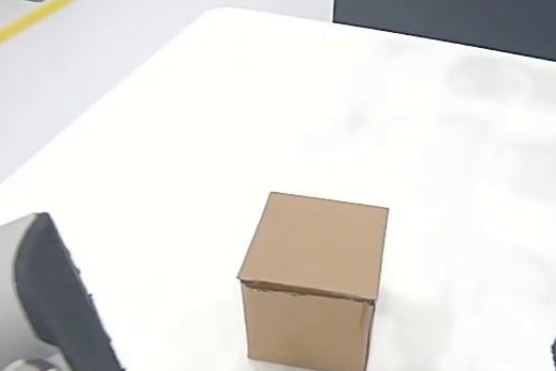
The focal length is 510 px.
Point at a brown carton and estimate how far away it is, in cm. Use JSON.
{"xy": [315, 257], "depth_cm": 30.6}
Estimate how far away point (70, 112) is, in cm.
167.3
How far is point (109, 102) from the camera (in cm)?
56.2
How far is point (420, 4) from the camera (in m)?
1.203
